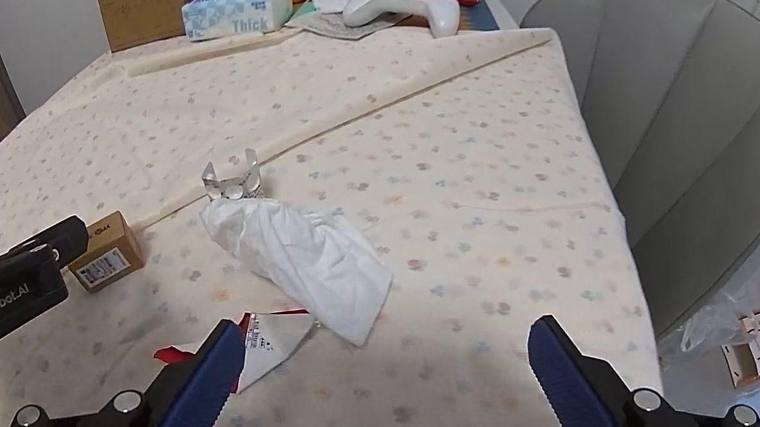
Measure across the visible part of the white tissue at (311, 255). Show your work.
Physical size ≈ 9.3 cm
Opposite edges: (236, 200), (381, 306)
Size in the image = √((381 − 236)² + (306 − 200)²) = 180 px
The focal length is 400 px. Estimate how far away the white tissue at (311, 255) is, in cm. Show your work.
Distance from the camera = focal length × physical size / size in the image = 400 × 9.3 / 180 = 20.7 cm
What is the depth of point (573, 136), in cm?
32.2
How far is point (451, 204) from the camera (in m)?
0.259
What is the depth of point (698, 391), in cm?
77.4
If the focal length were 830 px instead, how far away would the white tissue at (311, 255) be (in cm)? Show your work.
Distance from the camera = focal length × physical size / size in the image = 830 × 9.3 / 180 = 42.9 cm
